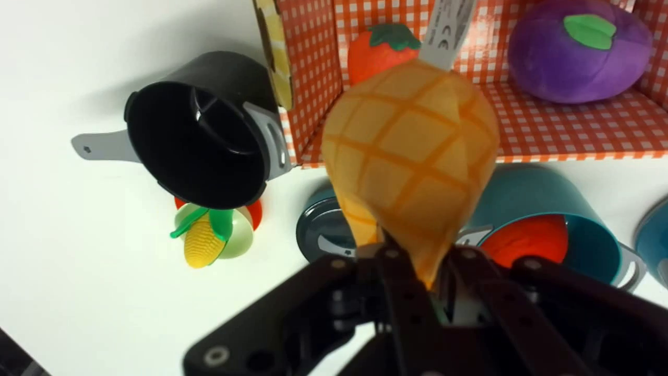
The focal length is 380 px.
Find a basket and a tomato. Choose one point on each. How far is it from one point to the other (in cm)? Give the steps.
Basket: at (579, 132), depth ≈ 25.2 cm
Tomato: at (376, 60), depth ≈ 27.5 cm
Difference in the image plane ≈ 14.3 cm
Depth difference = 27.5 - 25.2 = 2.3 cm
Distance = √(difference in the image plane² + depth difference²) = √(14.3² + 2.3²) = 14.5 cm
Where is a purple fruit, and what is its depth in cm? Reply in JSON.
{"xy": [579, 52], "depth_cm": 23.8}
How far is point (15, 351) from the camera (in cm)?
134.3
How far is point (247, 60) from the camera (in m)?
0.309
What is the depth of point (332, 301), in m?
0.114
